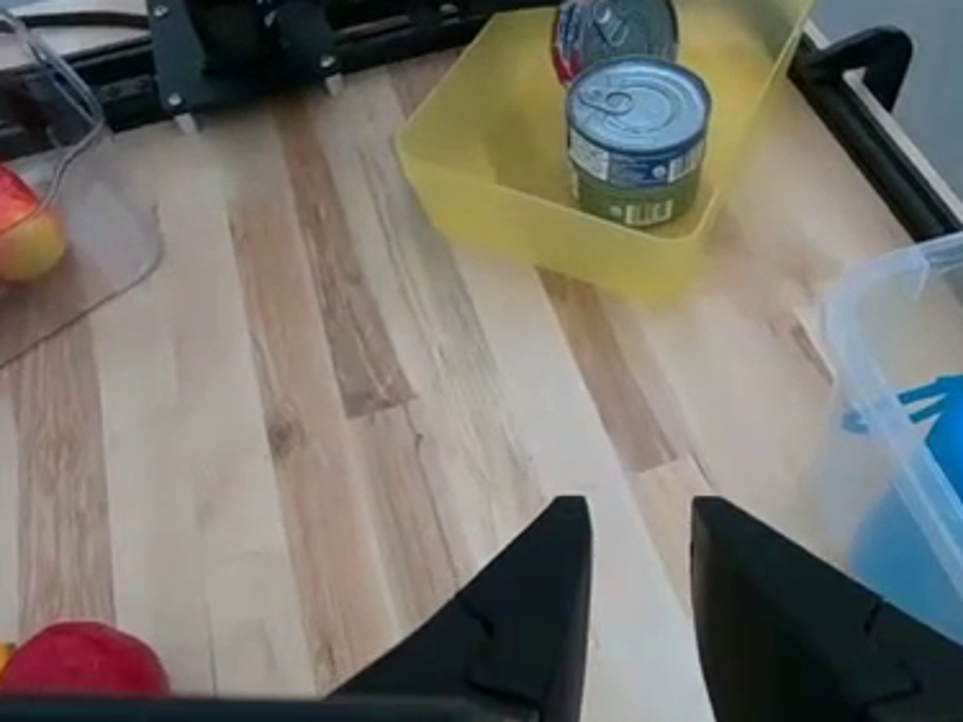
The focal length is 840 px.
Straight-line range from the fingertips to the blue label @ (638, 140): 0.407 m.
